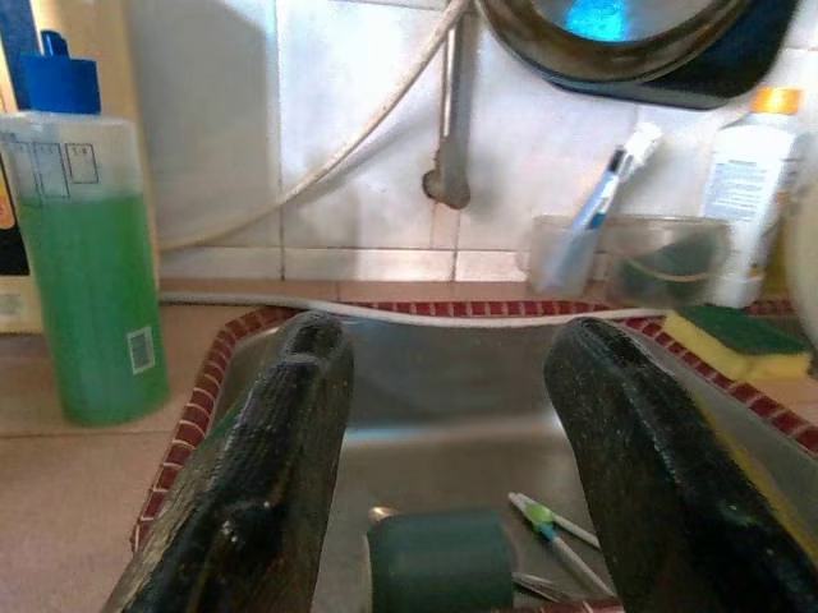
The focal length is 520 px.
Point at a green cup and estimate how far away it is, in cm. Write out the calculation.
Pixel: (442, 562)
Edge pixels: (371, 565), (514, 559)
Span in the image = √((514 - 371)² + (565 - 559)²) = 143 px
Real span ≈ 9.5 cm
Distance from the camera = focal length × real span / span in the image = 520 × 9.5 / 143 = 34.5 cm
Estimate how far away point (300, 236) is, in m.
0.542
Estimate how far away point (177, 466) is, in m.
0.283
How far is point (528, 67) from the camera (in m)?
0.512
